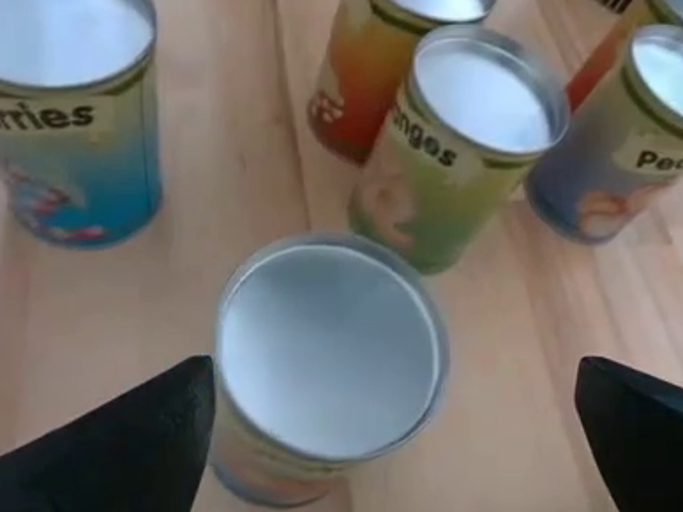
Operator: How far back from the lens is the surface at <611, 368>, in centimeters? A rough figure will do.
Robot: 10cm
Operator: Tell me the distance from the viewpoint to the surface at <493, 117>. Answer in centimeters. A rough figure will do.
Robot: 22cm
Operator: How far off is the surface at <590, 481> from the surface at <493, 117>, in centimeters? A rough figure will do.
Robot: 17cm
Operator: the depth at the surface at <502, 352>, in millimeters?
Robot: 282mm
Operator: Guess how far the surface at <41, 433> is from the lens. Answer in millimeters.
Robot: 216mm
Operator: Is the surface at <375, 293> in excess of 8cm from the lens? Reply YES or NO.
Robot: YES
